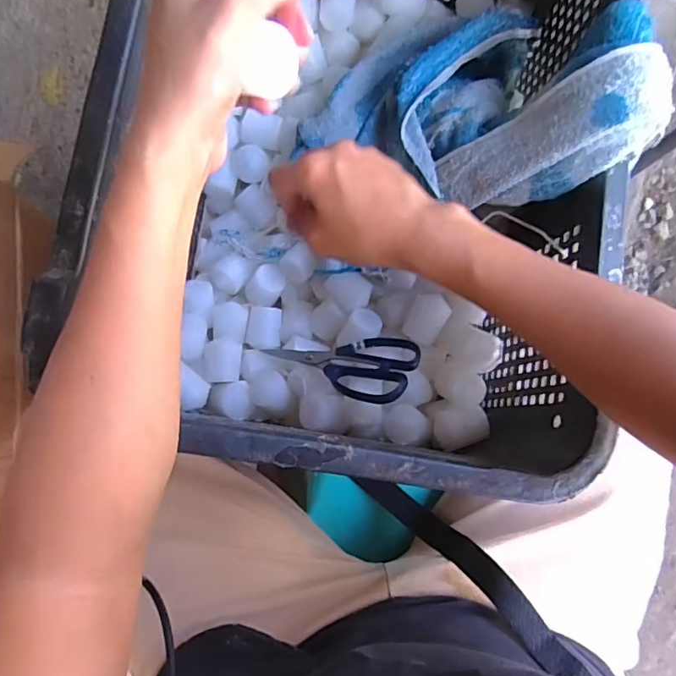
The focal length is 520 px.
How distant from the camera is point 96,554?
0.797ft

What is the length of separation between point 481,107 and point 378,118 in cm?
10.2

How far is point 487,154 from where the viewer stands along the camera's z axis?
1.396 ft

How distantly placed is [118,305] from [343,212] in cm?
14.9

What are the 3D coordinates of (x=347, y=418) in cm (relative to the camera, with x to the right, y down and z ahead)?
(0.9, 7.6, 48.4)

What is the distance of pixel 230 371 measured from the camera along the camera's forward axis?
54.5 centimetres

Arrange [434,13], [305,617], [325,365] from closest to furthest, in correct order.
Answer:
[305,617] → [325,365] → [434,13]

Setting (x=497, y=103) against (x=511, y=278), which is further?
(x=497, y=103)

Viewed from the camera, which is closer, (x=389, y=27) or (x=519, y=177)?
(x=519, y=177)

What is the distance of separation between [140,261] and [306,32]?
0.15m

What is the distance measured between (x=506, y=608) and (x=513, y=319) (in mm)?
218

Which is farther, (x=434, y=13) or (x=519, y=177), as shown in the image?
(x=434, y=13)

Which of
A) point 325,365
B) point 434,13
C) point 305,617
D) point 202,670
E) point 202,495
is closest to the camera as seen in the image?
point 202,670

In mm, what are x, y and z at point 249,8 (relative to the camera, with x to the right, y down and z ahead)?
(-42, -155, 256)

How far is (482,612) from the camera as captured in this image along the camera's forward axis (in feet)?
1.20

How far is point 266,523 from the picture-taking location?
0.46 meters

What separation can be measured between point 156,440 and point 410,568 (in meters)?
0.25

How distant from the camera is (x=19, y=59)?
0.95 m

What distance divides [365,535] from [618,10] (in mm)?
479

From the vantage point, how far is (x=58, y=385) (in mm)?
246

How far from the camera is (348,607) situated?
1.278 feet

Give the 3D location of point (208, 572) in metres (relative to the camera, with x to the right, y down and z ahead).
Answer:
(-0.101, 0.183, 0.400)

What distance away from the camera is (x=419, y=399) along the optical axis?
510mm
